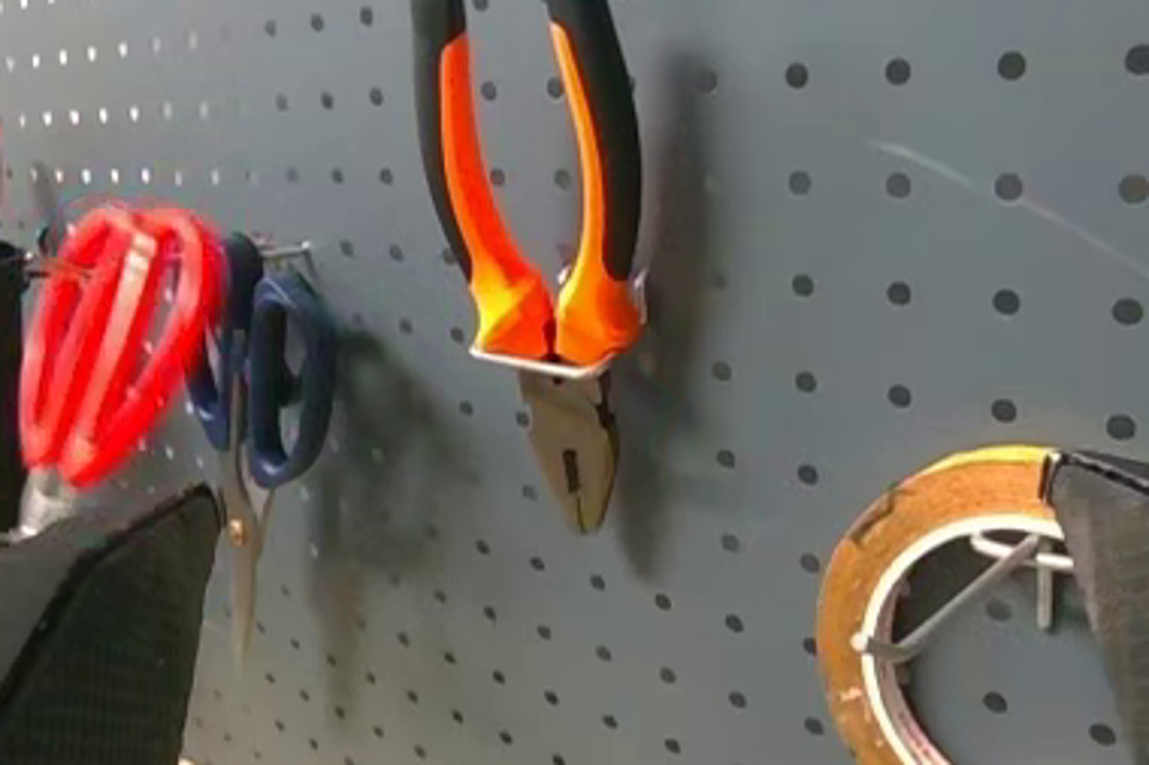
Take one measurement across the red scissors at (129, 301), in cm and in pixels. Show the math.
Actual span ≈ 9.1 cm
Edge pixels: (51, 468), (172, 210)
Span in the image = √((172 - 51)² + (468 - 210)²) = 285 px
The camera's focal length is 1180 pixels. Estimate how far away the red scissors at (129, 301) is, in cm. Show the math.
Depth = focal length × actual span / span in the image = 1180 × 9.1 / 285 = 37.7 cm
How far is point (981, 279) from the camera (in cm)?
24.8
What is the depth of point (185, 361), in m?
0.369
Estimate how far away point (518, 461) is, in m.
0.361
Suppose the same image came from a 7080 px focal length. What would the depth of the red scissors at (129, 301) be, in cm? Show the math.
Depth = focal length × actual span / span in the image = 7080 × 9.1 / 285 = 226.1 cm
